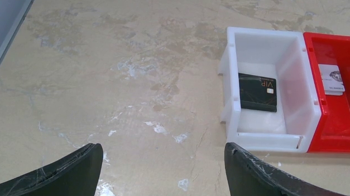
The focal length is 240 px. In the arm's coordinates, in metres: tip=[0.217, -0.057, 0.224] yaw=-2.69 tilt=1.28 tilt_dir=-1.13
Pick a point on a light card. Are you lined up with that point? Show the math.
Light card: at (331, 79)
Going straight down, the gripper lands at: (160, 190)
Error right in the picture ≈ 0.295 m
Error up in the picture ≈ 0.189 m
Picture right, in the arm's axes = (cos(yaw), sin(yaw)) = (cos(-2.69), sin(-2.69)) = (-0.900, -0.436)
Picture up, in the arm's axes = (-sin(yaw), cos(yaw)) = (0.436, -0.900)
Move = error right · picture right + error up · picture up = 0.295 · (-0.900, -0.436) + 0.189 · (0.436, -0.900) = (-0.183, -0.299) m
Target = tip + move = (0.217, -0.057) + (-0.183, -0.299) = (0.034, -0.356) m
Length of the move = √((-0.183)² + (-0.299)²) = 0.351 m
Lined up (within 0.02 m)? 0.351 ≥ 0.02, so no
